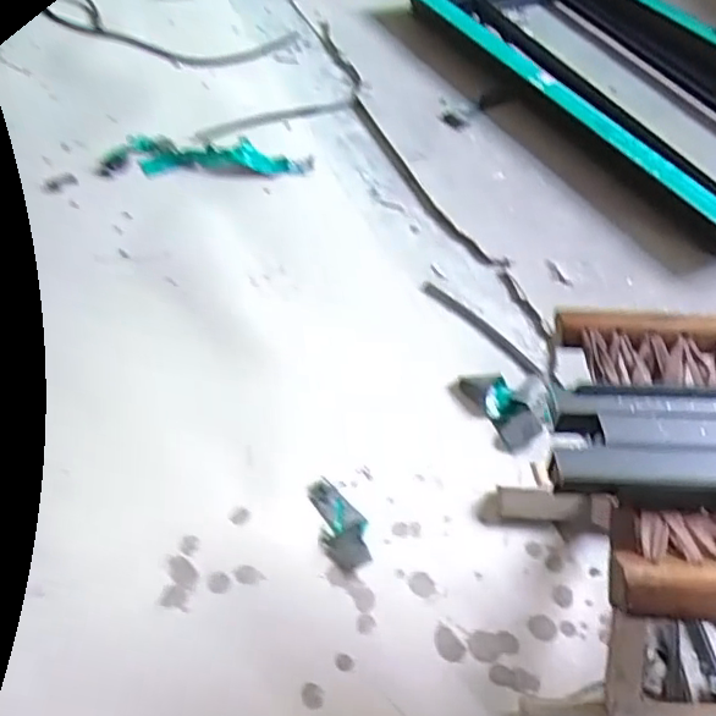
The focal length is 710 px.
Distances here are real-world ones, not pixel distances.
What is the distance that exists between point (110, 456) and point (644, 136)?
914mm

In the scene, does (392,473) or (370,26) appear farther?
(370,26)

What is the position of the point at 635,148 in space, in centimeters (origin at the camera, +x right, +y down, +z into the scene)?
(41.6, -31.3, 105.6)

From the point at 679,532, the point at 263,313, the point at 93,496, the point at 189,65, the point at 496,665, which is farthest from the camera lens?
the point at 189,65

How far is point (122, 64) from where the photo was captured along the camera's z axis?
1260mm

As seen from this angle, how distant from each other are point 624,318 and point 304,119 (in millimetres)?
793

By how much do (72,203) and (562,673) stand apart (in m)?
0.828

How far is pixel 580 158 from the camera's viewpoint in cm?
109.0

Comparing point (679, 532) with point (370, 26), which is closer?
point (679, 532)

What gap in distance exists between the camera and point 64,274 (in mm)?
876

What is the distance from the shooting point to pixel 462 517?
70.4 centimetres

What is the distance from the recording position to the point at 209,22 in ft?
4.512

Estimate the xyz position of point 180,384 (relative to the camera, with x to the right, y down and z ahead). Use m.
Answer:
(-0.197, 0.029, 0.783)

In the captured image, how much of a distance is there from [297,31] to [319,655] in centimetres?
118.4

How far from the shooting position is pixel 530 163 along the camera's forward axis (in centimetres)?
110.1

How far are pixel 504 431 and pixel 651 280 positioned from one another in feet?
1.235

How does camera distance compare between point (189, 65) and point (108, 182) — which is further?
point (189, 65)

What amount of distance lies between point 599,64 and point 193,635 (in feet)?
4.080

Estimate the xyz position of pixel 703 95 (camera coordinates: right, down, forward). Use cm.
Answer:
(63.7, -48.4, 130.4)

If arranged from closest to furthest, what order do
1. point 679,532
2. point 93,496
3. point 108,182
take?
point 679,532 → point 93,496 → point 108,182

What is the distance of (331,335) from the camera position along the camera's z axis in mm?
866

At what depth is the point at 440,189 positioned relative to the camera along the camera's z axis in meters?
1.067

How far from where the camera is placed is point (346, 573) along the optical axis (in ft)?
2.133
